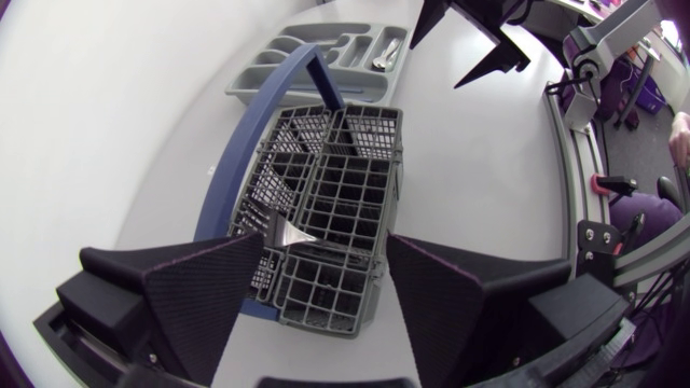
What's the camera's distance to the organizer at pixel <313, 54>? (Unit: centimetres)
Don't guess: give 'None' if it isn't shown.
18.8

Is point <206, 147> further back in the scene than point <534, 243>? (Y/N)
Y.

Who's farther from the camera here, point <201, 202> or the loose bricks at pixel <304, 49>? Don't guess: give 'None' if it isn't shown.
None

